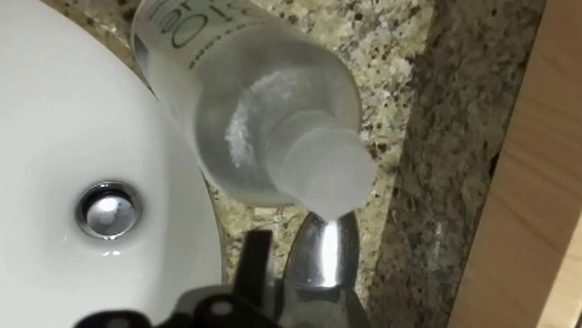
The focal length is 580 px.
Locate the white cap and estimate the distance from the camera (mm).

(329, 171), 154 mm

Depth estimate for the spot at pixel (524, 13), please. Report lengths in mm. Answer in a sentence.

The distance between the camera and the spot at pixel (524, 13) comes out to 268 mm.

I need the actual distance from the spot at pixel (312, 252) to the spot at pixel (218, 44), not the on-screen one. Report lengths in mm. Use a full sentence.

Measured in 3D, the distance from the spot at pixel (312, 252) to the spot at pixel (218, 44) is 200 mm.

